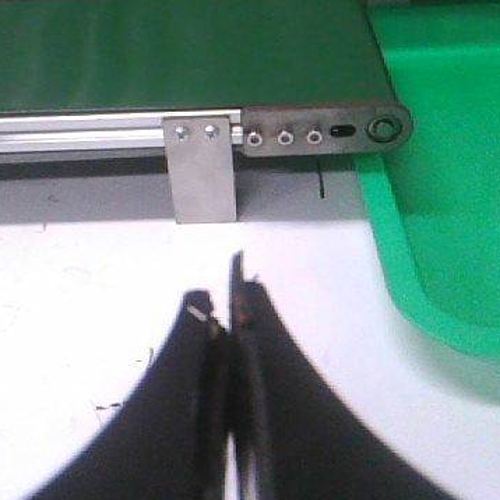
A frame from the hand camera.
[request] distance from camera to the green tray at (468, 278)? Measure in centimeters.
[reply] 32.5 cm
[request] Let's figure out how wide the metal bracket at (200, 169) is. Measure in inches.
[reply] 1.3 in
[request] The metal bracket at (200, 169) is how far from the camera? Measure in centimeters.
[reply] 35.1 cm
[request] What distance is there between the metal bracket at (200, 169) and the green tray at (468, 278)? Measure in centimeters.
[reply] 13.9 cm
